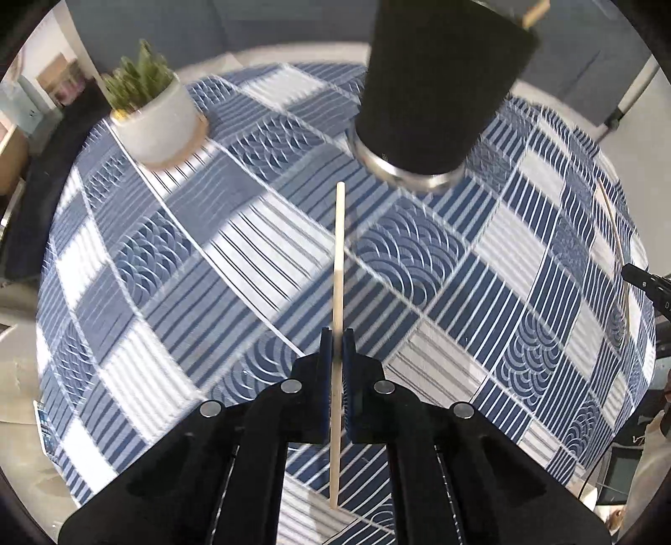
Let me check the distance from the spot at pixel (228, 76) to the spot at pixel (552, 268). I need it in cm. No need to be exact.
About 45 cm.

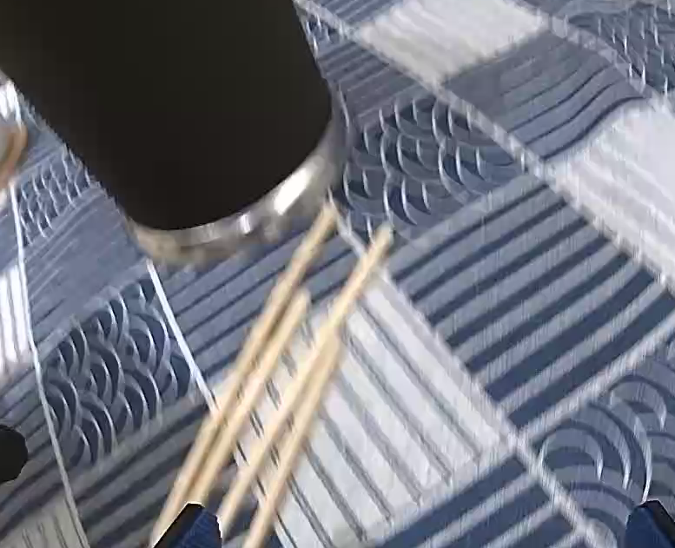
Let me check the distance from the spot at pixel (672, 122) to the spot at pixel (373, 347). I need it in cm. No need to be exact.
About 16 cm.

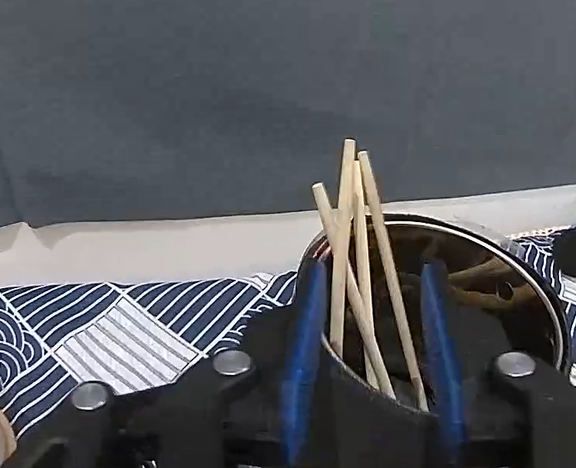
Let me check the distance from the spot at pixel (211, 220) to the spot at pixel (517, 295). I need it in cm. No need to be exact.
About 29 cm.

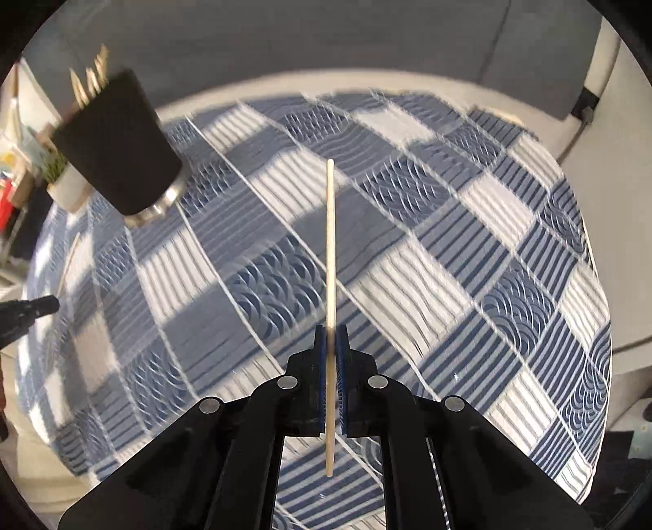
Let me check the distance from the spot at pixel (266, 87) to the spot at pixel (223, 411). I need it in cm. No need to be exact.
About 49 cm.

